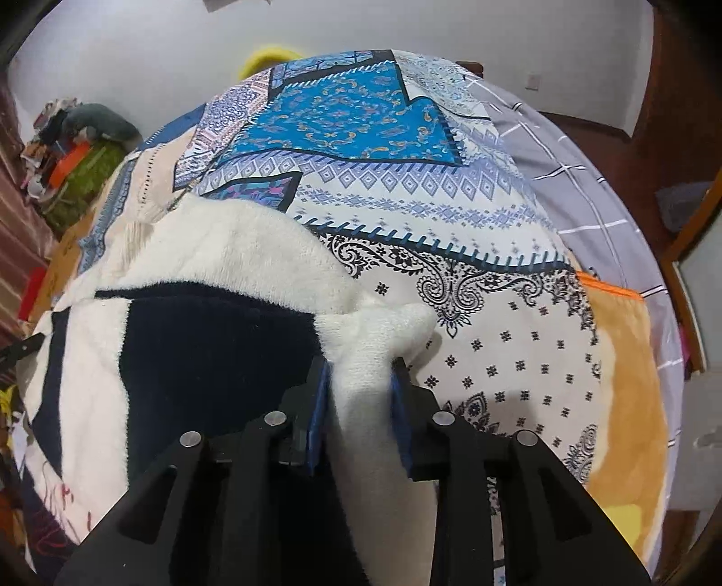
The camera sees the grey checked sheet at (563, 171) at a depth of 224 mm.
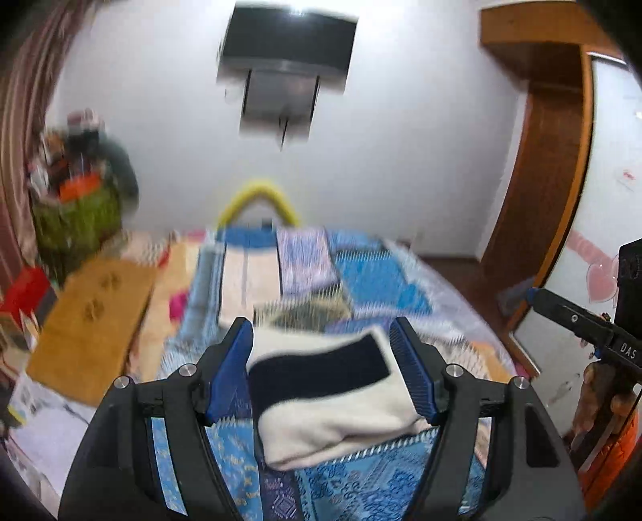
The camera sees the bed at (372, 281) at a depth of 736 mm.
